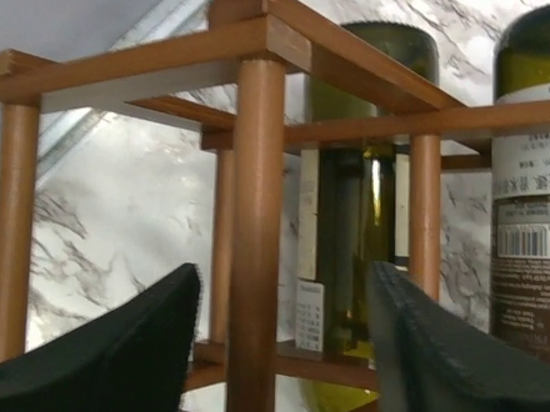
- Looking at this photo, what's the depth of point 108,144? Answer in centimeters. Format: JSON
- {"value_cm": 35.3}
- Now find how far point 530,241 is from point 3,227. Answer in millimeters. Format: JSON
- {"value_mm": 195}
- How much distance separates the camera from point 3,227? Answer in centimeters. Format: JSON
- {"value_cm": 17.8}
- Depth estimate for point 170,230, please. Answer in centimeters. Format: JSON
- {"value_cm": 35.4}
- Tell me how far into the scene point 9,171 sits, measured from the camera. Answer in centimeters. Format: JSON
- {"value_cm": 17.9}
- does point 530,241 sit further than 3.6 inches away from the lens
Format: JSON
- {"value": true}
